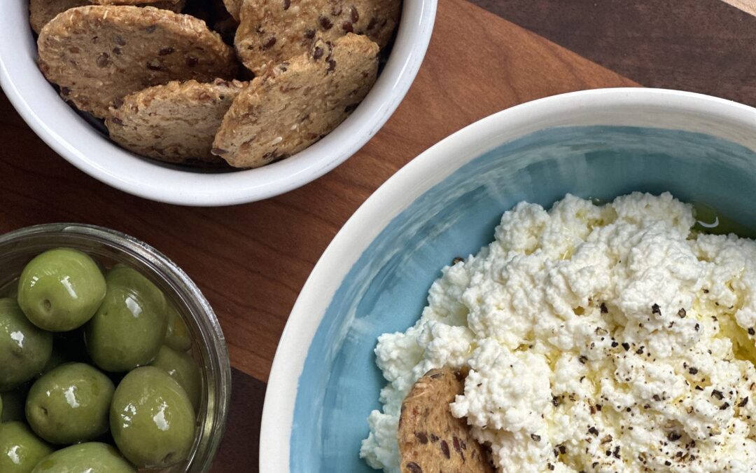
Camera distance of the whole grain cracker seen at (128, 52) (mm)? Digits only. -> 312
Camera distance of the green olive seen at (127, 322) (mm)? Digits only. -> 317
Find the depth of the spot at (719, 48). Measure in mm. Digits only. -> 341
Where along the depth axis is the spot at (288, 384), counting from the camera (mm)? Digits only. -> 314
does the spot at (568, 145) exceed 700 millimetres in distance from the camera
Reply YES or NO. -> NO
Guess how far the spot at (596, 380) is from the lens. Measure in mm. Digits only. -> 316
